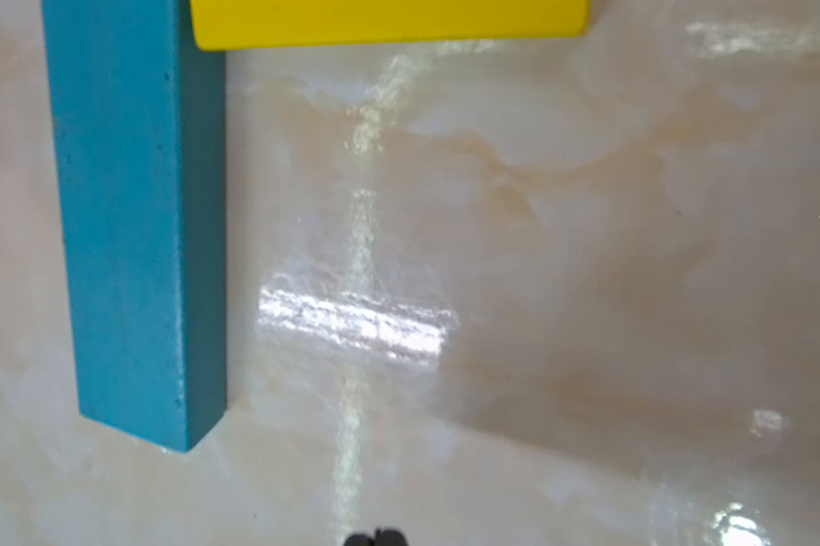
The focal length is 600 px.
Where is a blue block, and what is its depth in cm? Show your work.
Position in the image: (138, 194)
Edges: (60, 204), (225, 190)
Size in pixels = sqrt((225 - 60)**2 + (204 - 190)**2) = 166 px
Actual size ~ 3.3 cm
Depth = focal length * actual size / size in pixels = 600 * 3.3 / 166 = 11.9 cm
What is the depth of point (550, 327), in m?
0.11
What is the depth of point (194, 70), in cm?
10.7
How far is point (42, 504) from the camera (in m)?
0.17
